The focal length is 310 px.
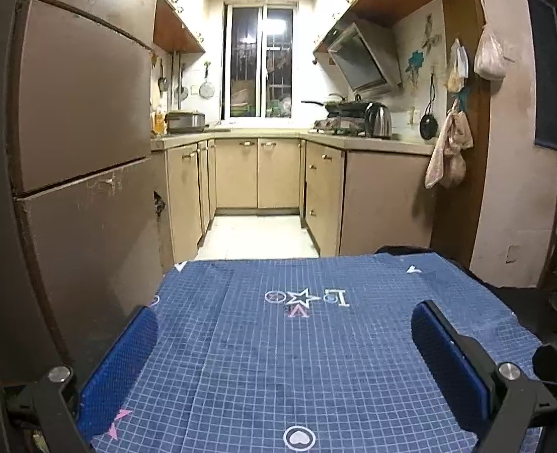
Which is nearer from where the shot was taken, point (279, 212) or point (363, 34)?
point (363, 34)

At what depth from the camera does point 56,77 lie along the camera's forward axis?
393 mm

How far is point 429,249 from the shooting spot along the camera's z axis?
4.925 ft

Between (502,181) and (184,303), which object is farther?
(502,181)

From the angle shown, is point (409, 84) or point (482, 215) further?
point (409, 84)

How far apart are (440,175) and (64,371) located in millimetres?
1390

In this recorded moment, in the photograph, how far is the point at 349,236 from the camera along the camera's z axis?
4.784 ft

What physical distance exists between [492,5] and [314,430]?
1.602 meters

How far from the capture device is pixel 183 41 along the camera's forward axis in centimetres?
224.6

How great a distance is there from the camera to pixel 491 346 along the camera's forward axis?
48.0 centimetres

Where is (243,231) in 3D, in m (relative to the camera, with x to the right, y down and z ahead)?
(-0.285, 0.043, 2.527)

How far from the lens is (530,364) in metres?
0.408

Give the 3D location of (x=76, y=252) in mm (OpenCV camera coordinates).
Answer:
(-406, 54, 523)

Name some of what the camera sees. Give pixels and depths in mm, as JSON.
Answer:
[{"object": "blue grid-patterned cloth", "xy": [283, 374], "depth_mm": 394}]

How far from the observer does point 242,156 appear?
278.6 centimetres

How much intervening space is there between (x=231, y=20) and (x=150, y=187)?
274.3cm

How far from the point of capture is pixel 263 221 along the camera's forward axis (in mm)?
2780

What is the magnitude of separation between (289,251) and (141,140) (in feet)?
4.853
